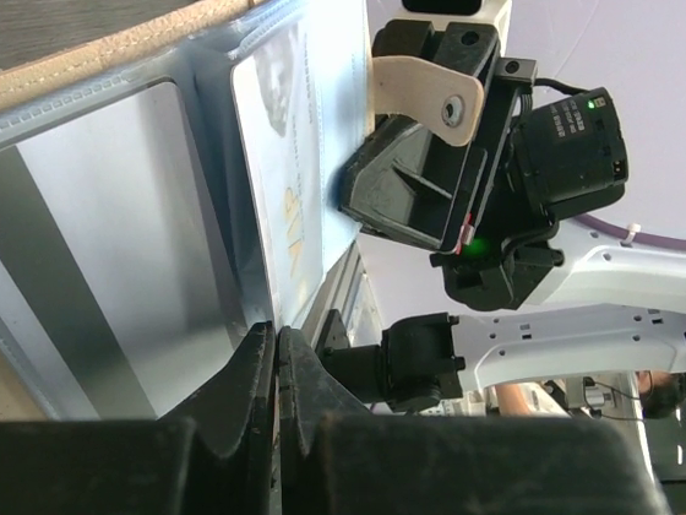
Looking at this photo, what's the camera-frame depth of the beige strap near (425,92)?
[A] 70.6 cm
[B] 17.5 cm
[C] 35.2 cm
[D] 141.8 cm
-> B
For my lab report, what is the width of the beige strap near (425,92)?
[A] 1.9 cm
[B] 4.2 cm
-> A
